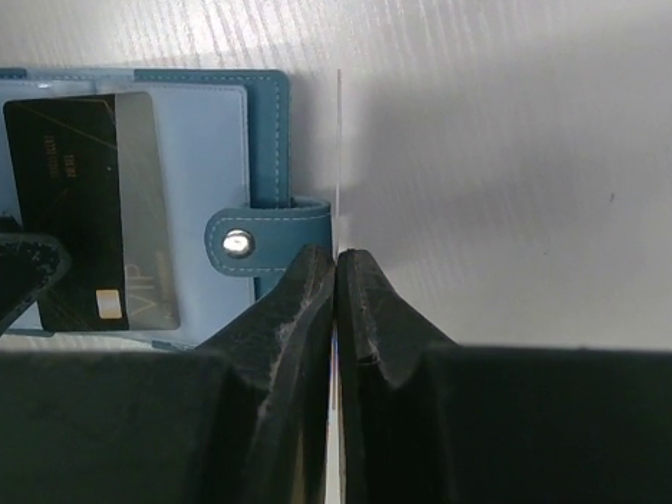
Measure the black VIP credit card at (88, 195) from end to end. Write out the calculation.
Real size ~ 8.3 cm
Endpoints: (77, 96), (105, 328)
Size in the image = sqrt((105 - 77)**2 + (328 - 96)**2) = 234 px
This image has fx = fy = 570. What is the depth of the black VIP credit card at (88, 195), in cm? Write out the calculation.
Distance = focal length * real size / size in the image = 570 * 8.3 / 234 = 20.2 cm
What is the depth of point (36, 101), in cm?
19.1
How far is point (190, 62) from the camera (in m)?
0.198
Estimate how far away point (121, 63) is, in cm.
20.0
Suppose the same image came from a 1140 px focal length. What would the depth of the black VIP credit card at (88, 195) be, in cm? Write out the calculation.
Distance = focal length * real size / size in the image = 1140 * 8.3 / 234 = 40.4 cm
